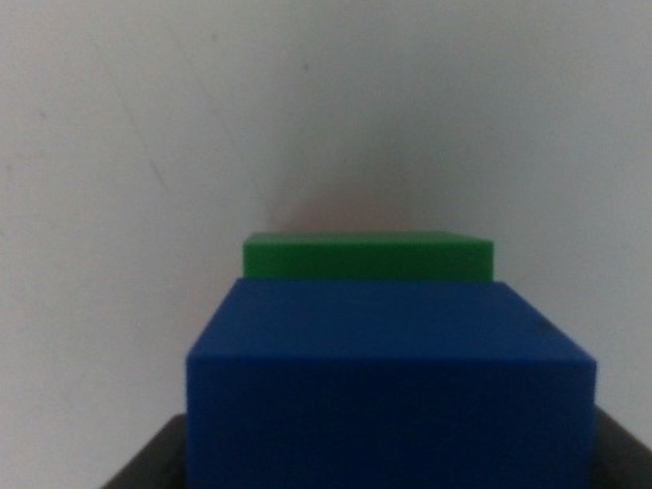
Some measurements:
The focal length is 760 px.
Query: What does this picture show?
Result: A close-up view of a blue block in front of a green block, over a pale, lightly marked surface.
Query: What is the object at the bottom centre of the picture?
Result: A blue block
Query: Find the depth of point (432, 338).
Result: 13.2 centimeters.
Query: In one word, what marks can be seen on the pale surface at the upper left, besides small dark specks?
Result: Scratches
